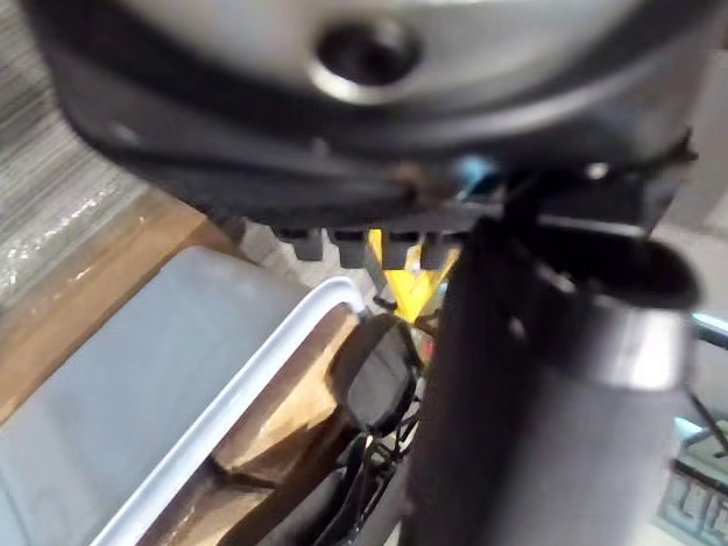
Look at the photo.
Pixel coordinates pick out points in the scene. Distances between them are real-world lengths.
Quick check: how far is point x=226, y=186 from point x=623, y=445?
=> 6.7 cm.
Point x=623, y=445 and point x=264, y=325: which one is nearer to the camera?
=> Point x=623, y=445.
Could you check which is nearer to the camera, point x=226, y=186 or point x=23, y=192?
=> Point x=226, y=186.
